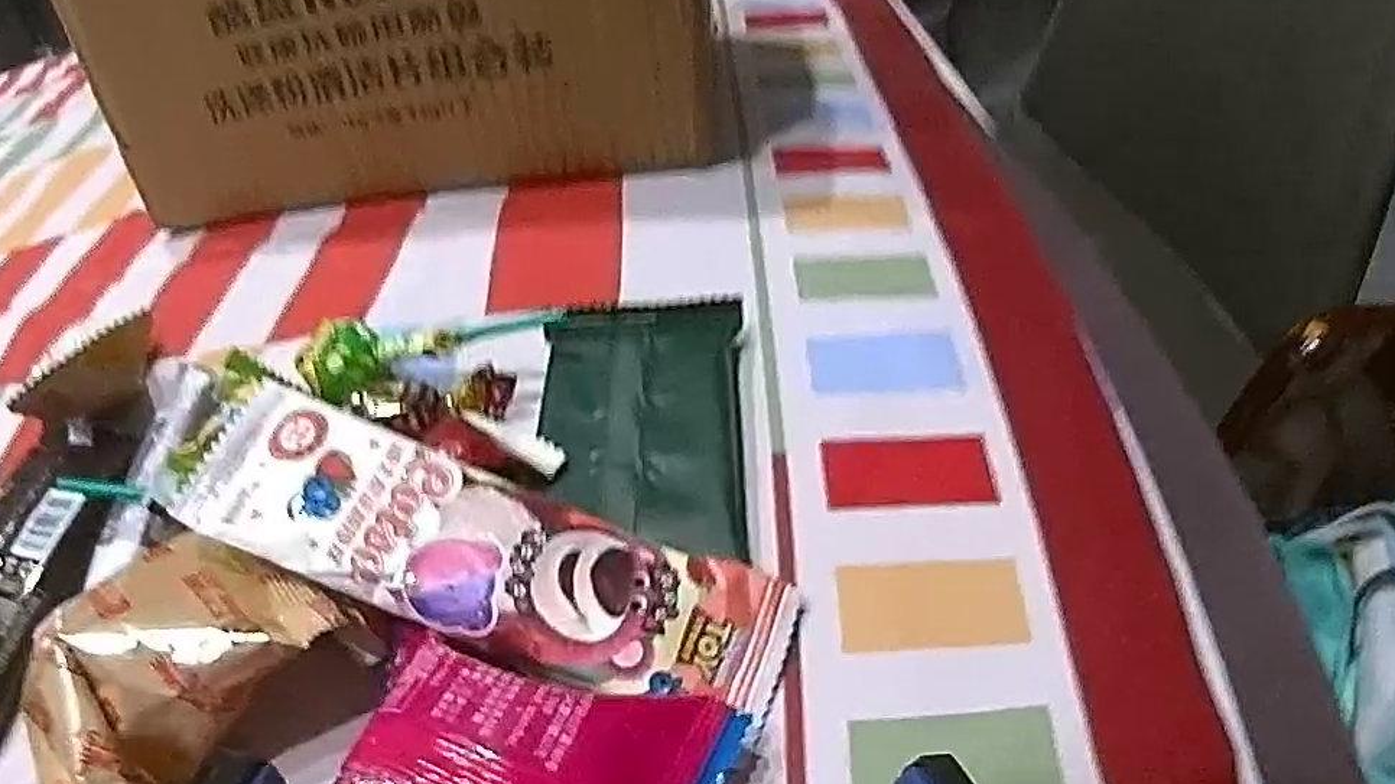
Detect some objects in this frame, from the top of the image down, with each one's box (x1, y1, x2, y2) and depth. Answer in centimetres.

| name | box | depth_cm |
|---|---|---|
| dark green packet | [539, 299, 751, 562] | 21.2 |
| cartoon bear snack packet | [169, 381, 799, 719] | 17.5 |

